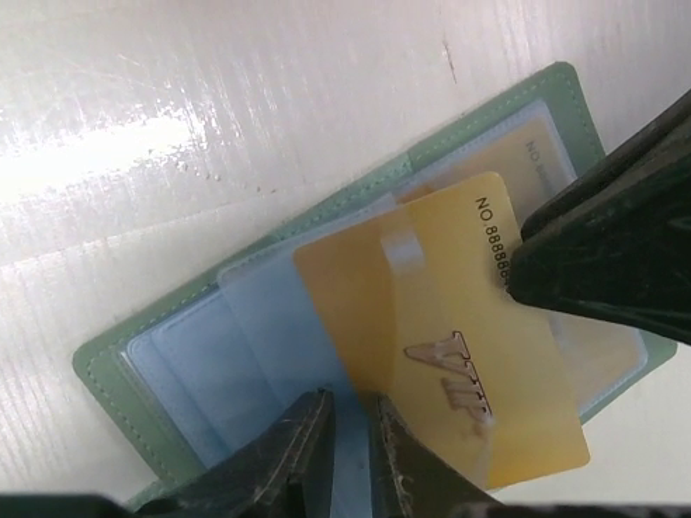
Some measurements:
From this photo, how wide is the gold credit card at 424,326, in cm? 5.5 centimeters.
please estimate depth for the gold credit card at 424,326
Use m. 0.150 meters.
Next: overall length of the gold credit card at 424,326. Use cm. 8.3 centimeters.
